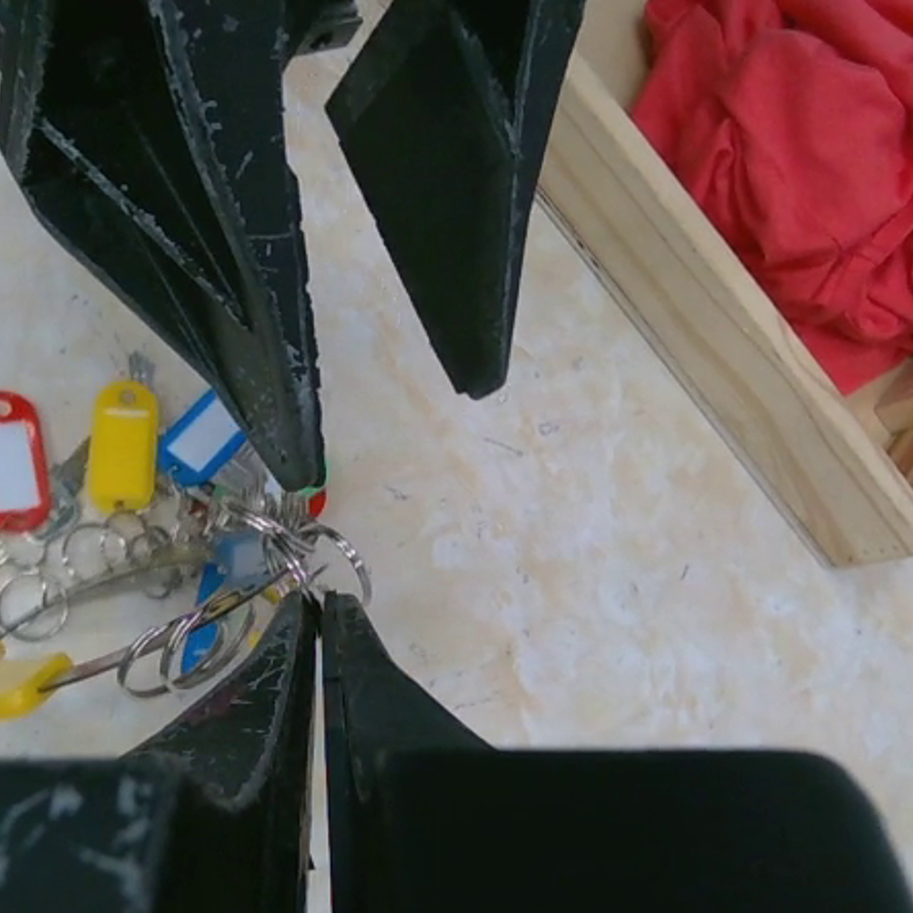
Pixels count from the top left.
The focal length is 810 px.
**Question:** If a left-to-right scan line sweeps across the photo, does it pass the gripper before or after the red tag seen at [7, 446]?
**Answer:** after

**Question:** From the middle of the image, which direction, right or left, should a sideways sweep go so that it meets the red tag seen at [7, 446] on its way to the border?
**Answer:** left

